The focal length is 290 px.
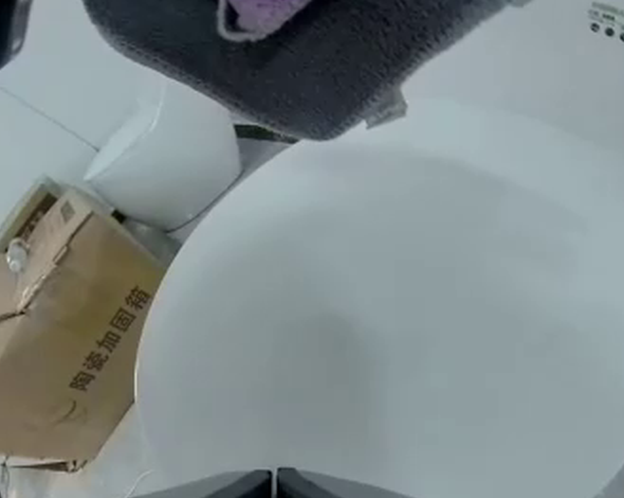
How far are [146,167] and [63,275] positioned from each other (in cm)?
57.9

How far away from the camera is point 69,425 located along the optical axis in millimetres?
527

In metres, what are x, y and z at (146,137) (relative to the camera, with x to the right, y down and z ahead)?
(-0.560, -0.425, 0.931)

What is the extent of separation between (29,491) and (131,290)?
110.6 centimetres

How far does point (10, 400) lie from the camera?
0.403 m

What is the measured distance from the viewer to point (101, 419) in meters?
0.608

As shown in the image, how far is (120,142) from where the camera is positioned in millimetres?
972

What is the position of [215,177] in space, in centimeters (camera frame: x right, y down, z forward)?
(-39.6, -31.5, 119.1)

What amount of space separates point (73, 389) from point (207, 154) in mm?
963

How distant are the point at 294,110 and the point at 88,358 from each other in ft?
2.662

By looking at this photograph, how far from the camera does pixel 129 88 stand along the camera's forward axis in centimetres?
134.6

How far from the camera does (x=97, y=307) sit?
586 mm

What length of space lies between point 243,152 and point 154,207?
56.5 centimetres

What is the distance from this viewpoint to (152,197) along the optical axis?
3.464 feet

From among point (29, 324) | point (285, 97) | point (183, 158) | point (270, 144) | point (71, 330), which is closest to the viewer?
point (285, 97)

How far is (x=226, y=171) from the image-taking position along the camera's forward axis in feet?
4.037

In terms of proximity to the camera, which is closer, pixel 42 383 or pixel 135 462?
pixel 42 383

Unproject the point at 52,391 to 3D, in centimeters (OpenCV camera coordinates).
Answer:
(-67.0, 32.5, 49.3)

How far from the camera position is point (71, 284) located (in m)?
0.532

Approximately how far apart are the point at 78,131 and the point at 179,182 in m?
0.777

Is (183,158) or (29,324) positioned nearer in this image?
(29,324)

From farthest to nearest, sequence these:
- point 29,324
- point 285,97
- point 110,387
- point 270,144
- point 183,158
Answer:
point 270,144 → point 183,158 → point 110,387 → point 29,324 → point 285,97

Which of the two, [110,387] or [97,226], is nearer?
[97,226]
